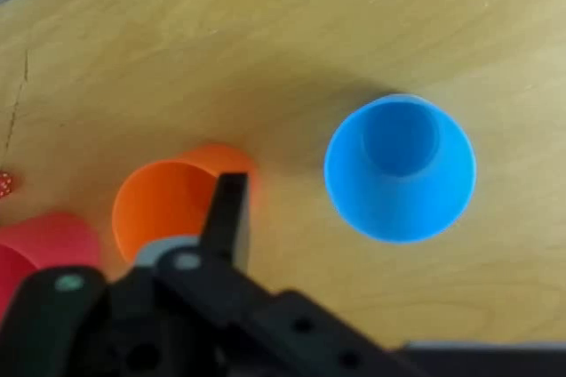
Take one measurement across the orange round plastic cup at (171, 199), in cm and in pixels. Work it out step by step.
True size: about 9.6 cm
Edge pixels: (110, 225), (254, 165)
Size in the image = sqrt((254 - 110)^2 + (225 - 165)^2) = 156 px
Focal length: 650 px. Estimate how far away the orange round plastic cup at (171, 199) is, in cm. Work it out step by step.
Depth = focal length * true size / size in the image = 650 * 9.6 / 156 = 40.0 cm
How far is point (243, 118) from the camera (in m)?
0.428
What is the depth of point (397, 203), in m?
0.379
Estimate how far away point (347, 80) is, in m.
0.410
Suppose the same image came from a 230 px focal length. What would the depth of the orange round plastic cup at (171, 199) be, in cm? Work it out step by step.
Depth = focal length * true size / size in the image = 230 * 9.6 / 156 = 14.2 cm
